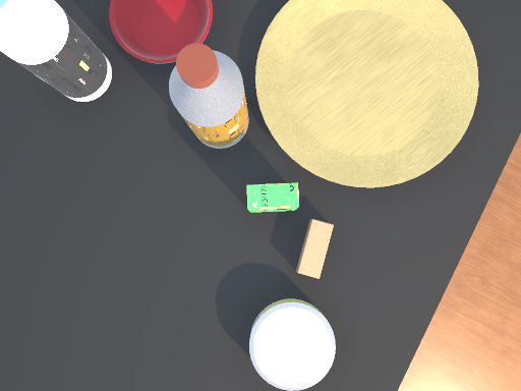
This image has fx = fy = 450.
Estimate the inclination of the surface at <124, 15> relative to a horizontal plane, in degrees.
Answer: about 55°
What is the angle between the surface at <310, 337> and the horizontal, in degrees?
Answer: about 0°
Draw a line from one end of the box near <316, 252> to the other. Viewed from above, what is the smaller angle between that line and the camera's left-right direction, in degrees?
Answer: about 74°
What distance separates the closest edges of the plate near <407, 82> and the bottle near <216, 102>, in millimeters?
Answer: about 13 mm
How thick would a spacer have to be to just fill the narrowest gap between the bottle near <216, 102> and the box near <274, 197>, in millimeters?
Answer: about 54 mm
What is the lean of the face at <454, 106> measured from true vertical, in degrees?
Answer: about 66°
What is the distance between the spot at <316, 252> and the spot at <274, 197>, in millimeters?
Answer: about 83 mm
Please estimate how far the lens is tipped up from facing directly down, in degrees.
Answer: about 5°
